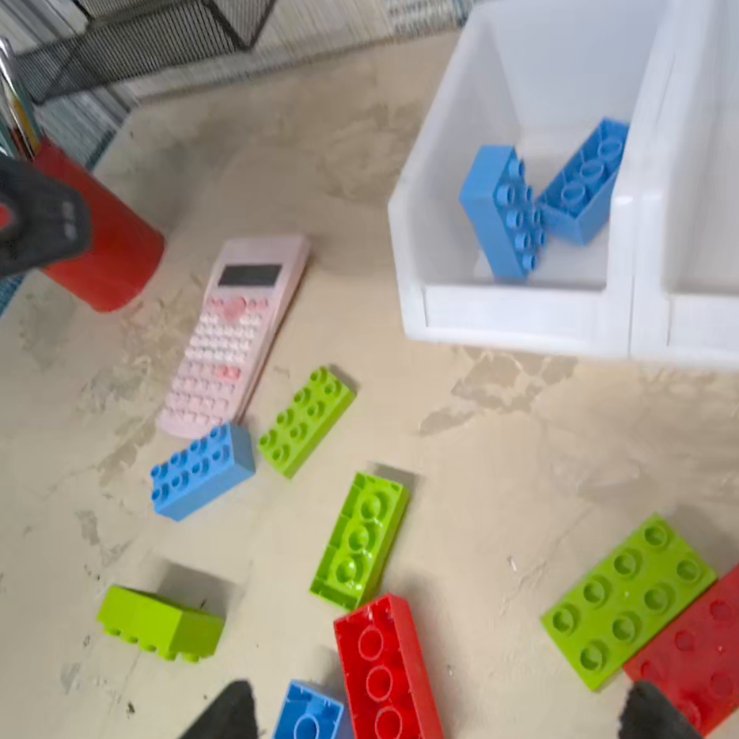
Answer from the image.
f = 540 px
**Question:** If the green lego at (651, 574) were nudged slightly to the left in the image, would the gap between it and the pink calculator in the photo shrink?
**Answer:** Yes.

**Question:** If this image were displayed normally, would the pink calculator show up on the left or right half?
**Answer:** Left.

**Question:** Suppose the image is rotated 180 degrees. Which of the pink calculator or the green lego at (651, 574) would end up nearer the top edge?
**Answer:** The green lego.

